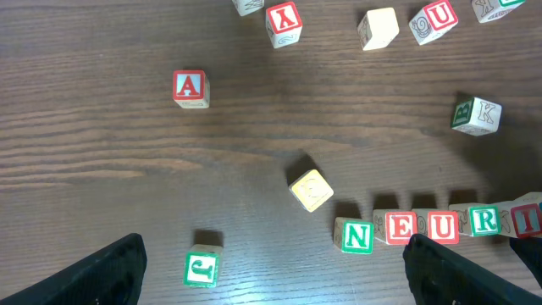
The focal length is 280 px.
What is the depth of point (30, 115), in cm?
28.5
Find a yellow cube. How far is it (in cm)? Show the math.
Pixel: (311, 190)
Edges: (301, 177), (322, 203)
Size in pixels = √((322 − 301)² + (203 − 177)²) = 33 px
Actual size ≈ 3.2 cm
Depth = focal length × actual size / size in pixels = 280 × 3.2 / 33 = 27.2 cm
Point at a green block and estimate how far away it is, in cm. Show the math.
Pixel: (484, 215)
Edges: (483, 205), (486, 235)
Size in pixels = √((486 − 483)² + (235 − 205)²) = 30 px
Actual size ≈ 2.8 cm
Depth = focal length × actual size / size in pixels = 280 × 2.8 / 30 = 26.1 cm
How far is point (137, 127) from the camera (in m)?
0.29
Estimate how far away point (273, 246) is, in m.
0.28
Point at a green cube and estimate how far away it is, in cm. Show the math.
Pixel: (354, 233)
Edges: (333, 234), (373, 237)
Size in pixels = √((373 − 333)² + (237 − 234)²) = 40 px
Actual size ≈ 3.7 cm
Depth = focal length × actual size / size in pixels = 280 × 3.7 / 40 = 25.9 cm
